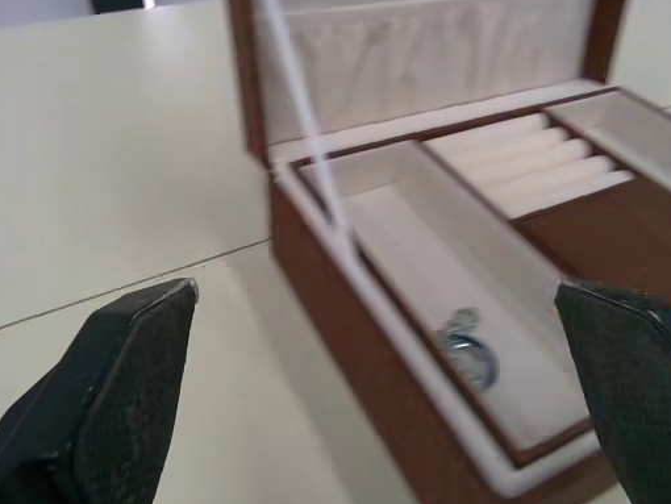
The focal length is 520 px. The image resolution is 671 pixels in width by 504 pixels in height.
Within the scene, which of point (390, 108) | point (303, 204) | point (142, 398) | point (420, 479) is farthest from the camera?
point (390, 108)

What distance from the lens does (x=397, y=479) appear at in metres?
0.187

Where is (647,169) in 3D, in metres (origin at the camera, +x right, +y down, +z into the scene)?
(0.181, -0.048, 0.297)

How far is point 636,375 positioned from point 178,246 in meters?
0.242

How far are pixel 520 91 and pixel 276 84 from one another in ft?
0.517

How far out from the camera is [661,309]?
7.5cm

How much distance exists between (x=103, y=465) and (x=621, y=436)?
74 mm

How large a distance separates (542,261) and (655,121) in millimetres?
163

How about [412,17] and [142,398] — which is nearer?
[142,398]

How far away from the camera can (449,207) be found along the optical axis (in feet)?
0.756

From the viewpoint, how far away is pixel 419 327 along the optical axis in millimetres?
164

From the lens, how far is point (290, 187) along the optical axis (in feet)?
0.731

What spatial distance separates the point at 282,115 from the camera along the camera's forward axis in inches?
9.60

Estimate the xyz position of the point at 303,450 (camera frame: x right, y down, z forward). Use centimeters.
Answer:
(-1.2, 7.5, 19.8)

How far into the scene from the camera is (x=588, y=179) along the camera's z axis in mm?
237

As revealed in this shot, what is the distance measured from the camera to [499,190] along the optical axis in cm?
22.9

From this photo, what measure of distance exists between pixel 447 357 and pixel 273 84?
0.148m

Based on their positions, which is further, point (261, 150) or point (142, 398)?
point (261, 150)

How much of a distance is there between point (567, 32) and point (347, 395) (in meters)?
0.251

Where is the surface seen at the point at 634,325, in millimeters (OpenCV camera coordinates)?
(44, 11, 76)

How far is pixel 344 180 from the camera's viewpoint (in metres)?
0.250

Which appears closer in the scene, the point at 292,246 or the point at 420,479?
the point at 420,479

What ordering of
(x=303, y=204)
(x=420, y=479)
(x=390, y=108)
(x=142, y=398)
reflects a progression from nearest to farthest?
(x=142, y=398), (x=420, y=479), (x=303, y=204), (x=390, y=108)
